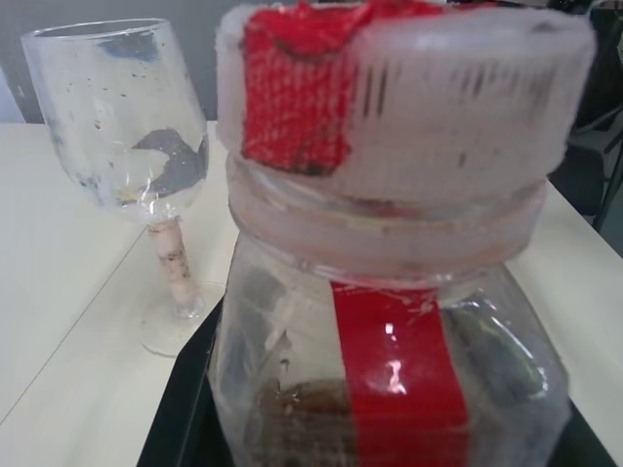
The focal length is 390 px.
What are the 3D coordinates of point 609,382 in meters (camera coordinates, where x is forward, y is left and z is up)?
(0.233, -0.182, -0.091)

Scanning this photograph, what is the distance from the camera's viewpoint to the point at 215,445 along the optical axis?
63mm

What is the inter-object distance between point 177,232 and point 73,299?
0.17m

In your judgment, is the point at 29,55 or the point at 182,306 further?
the point at 182,306

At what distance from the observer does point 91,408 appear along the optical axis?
242mm

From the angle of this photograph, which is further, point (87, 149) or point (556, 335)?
point (556, 335)

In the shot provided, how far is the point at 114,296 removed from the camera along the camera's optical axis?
0.32 meters

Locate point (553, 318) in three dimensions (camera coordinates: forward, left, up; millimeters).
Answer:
(273, -172, -60)

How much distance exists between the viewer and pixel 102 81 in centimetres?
15.3

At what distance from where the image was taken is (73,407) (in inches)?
9.58

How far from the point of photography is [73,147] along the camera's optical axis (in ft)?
0.55

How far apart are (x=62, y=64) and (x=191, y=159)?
6.3cm

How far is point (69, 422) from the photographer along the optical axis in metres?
0.23

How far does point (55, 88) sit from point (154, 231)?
0.09 meters

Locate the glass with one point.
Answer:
(136, 147)

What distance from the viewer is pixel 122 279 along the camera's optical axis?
0.34 meters

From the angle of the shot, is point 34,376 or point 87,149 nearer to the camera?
point 87,149
